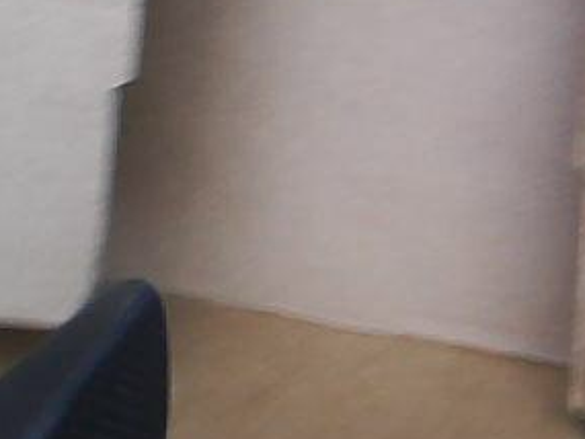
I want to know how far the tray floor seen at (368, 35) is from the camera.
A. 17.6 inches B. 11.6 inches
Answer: B.
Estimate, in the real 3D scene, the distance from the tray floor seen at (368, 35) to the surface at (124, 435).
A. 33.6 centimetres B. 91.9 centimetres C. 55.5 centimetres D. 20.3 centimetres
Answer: D.
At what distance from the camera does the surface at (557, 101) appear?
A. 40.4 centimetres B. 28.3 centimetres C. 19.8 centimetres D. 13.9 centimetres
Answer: B.
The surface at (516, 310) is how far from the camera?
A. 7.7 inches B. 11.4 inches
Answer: B.
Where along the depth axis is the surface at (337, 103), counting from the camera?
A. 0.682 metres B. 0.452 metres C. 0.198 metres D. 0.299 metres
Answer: D.
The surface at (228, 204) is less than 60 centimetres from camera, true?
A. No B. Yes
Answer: B.
